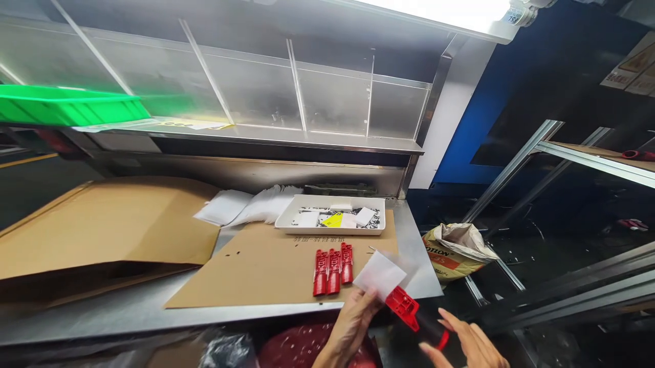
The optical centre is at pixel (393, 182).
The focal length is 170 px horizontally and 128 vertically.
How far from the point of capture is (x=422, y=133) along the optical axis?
0.638 meters

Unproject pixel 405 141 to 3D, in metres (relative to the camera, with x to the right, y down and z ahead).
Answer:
(0.046, -0.219, 0.666)

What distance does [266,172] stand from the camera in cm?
74.7

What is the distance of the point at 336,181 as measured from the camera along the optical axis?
0.767 metres

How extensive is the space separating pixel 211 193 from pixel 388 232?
2.494 ft

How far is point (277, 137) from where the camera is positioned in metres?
0.598

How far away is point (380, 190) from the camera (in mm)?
909

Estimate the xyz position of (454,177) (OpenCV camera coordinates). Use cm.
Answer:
(34.2, -3.8, 94.4)

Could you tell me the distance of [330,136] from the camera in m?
0.607

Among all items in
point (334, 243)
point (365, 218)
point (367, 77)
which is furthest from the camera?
point (365, 218)

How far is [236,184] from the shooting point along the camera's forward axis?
2.420 ft

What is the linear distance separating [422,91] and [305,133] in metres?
0.450

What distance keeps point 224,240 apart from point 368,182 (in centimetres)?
57.9

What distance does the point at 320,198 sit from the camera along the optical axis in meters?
0.746

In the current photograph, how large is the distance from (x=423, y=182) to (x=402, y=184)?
11.9cm

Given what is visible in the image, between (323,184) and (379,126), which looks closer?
(379,126)

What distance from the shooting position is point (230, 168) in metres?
0.697

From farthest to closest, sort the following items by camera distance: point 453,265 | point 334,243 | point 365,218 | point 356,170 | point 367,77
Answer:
point 453,265 → point 356,170 → point 365,218 → point 334,243 → point 367,77

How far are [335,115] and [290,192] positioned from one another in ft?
1.523

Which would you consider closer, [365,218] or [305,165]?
[365,218]

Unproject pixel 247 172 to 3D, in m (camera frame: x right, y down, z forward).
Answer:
(-0.639, -0.057, 0.724)

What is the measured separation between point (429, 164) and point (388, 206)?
1.136ft
